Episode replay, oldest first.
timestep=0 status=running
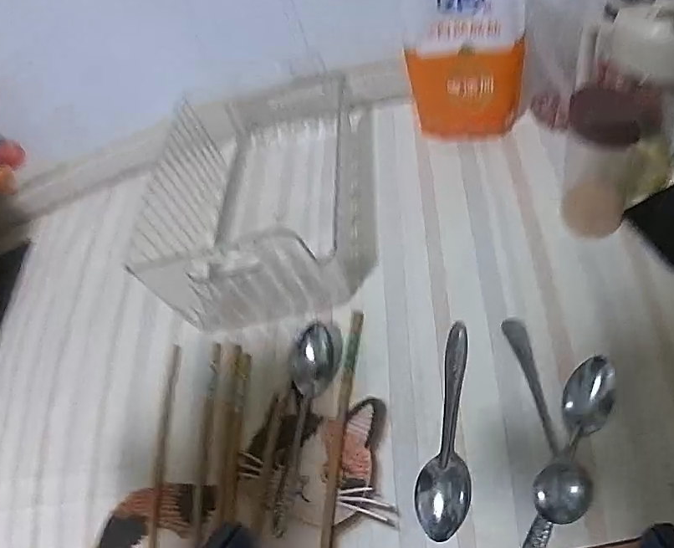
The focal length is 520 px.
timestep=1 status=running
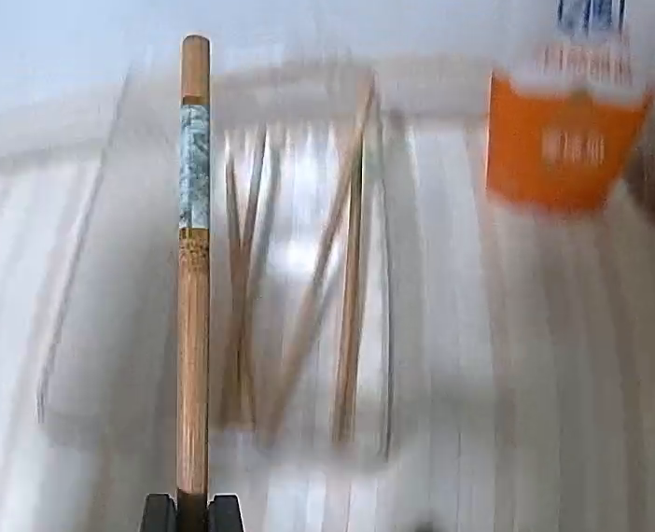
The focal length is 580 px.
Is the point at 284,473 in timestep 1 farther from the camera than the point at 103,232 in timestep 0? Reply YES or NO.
NO

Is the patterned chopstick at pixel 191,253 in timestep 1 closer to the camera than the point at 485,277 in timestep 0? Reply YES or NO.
YES

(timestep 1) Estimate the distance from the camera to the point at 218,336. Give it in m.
~0.329 meters

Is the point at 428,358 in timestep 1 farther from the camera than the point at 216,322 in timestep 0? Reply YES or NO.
NO

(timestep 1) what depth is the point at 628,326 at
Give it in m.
~0.307 meters

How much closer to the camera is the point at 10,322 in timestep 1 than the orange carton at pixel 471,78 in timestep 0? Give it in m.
0.098 meters

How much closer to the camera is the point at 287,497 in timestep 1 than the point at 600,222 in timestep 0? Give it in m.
0.113 meters

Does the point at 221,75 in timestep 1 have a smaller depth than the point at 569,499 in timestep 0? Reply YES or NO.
NO

